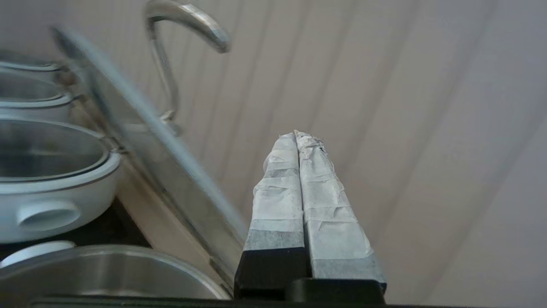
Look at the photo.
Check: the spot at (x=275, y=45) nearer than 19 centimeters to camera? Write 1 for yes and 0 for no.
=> 0
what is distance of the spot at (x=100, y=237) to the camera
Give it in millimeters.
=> approximately 539 millimeters
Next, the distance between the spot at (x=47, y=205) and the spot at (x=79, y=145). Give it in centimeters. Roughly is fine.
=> approximately 27 centimeters
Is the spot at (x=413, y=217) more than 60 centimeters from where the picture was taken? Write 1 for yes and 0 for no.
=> 0
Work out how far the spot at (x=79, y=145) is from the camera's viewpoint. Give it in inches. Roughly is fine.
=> approximately 26 inches
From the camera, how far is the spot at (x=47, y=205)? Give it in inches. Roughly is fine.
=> approximately 18 inches
